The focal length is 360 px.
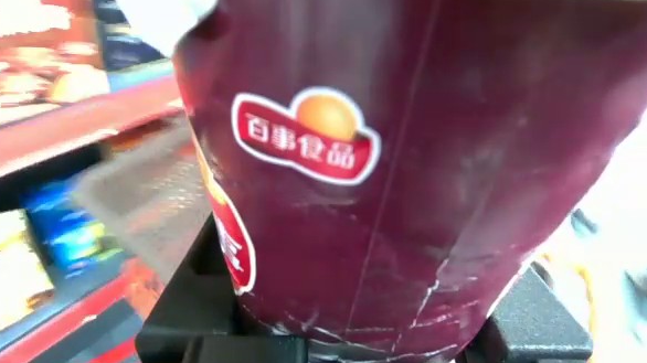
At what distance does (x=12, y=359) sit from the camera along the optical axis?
560mm

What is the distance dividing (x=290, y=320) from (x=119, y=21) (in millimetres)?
441

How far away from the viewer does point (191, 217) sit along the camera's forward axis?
503 mm

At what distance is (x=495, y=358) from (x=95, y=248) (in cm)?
71.2

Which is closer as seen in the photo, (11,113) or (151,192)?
(11,113)

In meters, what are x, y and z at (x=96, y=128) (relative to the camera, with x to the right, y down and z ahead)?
(-0.267, -0.062, 0.416)

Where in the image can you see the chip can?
(409,200)

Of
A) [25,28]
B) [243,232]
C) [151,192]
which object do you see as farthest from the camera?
[151,192]

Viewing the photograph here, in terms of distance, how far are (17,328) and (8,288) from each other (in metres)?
0.11

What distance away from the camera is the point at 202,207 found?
20.38 inches

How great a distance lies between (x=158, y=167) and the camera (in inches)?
18.87

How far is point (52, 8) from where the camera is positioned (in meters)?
0.33

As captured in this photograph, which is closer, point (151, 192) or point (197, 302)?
point (197, 302)

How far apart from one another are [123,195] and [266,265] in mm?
455

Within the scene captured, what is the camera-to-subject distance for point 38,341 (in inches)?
22.91

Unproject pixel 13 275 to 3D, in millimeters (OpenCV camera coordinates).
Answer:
(-446, 135, 509)

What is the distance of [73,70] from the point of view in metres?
0.37

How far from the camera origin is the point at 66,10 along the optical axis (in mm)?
337
